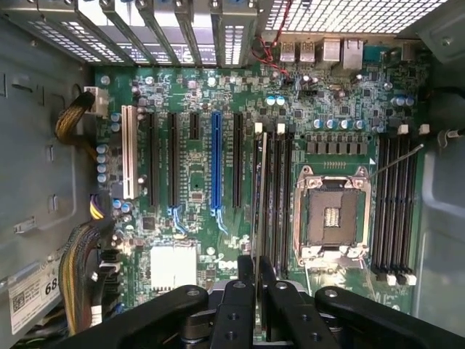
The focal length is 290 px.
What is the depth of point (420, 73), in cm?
27.6
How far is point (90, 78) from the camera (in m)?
0.27
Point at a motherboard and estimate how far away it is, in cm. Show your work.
Location: (227, 163)
Opposite edges: (98, 175), (421, 179)
Apparent size = sqrt((421 - 98)^2 + (179 - 175)^2) = 323 px
True size ≈ 31.8 cm
Depth = focal length * true size / apparent size = 290 * 31.8 / 323 = 28.6 cm
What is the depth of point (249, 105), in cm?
27.5
